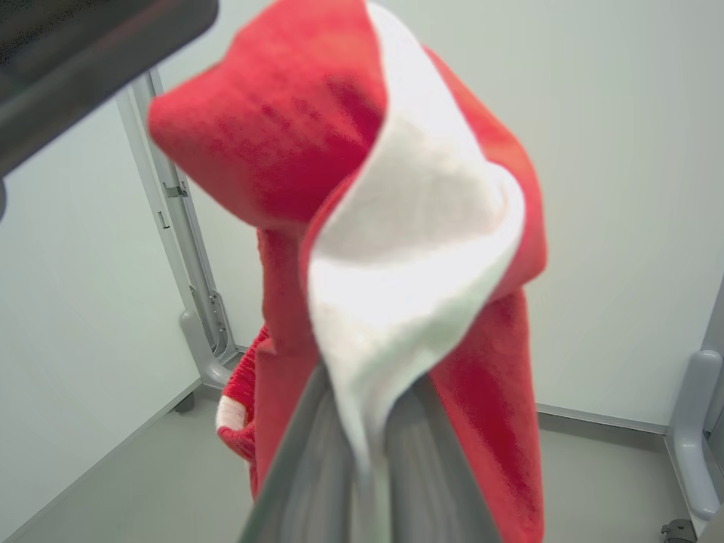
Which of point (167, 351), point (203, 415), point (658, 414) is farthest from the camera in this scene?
point (203, 415)

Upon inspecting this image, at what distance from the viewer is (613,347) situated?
590mm

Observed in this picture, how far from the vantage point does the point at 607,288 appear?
22.10 inches

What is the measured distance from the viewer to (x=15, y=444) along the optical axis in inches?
20.72

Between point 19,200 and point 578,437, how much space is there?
1.008 m

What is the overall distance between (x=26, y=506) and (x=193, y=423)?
0.324 m

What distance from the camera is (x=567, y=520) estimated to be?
0.557m

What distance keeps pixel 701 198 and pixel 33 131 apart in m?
0.654

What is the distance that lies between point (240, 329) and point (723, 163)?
941mm

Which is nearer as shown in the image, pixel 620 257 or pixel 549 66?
pixel 549 66

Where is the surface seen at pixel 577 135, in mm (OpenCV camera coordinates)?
(293, -185, 501)

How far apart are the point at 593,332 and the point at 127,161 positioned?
84.8cm

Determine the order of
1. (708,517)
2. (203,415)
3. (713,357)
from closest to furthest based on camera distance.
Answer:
(708,517) → (713,357) → (203,415)

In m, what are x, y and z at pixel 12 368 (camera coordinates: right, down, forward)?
(-0.514, 0.143, 0.518)

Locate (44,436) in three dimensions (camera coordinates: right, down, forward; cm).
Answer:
(-50.5, 26.2, 56.2)

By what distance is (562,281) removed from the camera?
0.583m

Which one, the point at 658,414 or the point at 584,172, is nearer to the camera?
the point at 584,172

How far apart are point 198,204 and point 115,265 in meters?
0.232

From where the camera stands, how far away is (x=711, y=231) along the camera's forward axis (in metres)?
0.483

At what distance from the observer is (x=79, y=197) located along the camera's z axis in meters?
0.583

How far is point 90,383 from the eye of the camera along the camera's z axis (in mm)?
625

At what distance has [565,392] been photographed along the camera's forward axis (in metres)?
0.654

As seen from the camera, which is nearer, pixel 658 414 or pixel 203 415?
pixel 658 414
